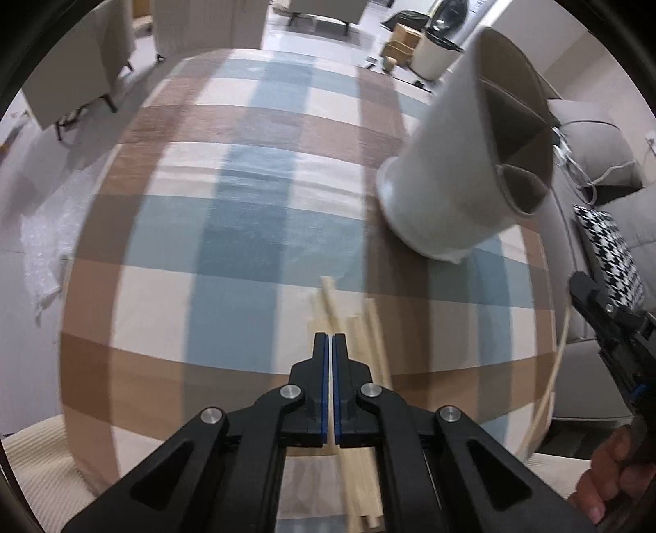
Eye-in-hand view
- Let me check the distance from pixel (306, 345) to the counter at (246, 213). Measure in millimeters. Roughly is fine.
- 122 mm
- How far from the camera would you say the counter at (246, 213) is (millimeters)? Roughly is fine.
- 207 mm
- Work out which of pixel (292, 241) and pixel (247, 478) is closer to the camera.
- pixel (247, 478)
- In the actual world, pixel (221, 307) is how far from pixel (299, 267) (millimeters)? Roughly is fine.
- 72 mm
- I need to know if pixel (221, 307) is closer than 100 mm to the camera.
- no
